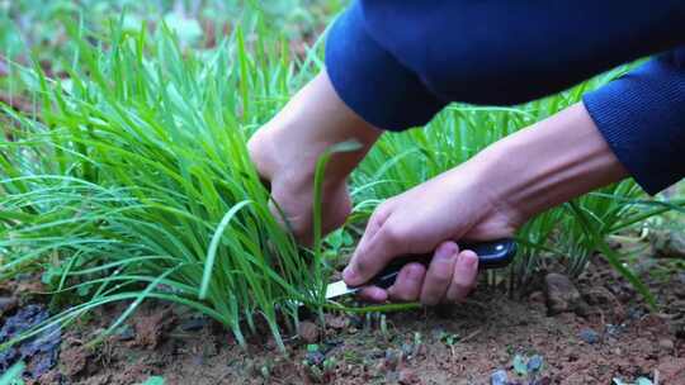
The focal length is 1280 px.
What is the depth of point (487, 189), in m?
0.98
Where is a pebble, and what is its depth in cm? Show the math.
Pixel: (561, 294)
Endpoints: (551, 272), (568, 310)
Size in pixels = √((568 - 551)² + (310 - 272)²) = 42 px
Actual size ≈ 3.5 cm
Distance from the camera = focal length × actual size / size in pixels = 1280 × 3.5 / 42 = 106.7 cm
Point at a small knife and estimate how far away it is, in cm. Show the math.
Pixel: (392, 270)
Endpoints: (326, 290), (514, 247)
Size in pixels = √((514 - 326)² + (290 - 247)²) = 193 px
Actual size ≈ 14.8 cm
Distance from the camera = focal length × actual size / size in pixels = 1280 × 14.8 / 193 = 98.2 cm
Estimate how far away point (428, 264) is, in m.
0.99
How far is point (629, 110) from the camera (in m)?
0.96
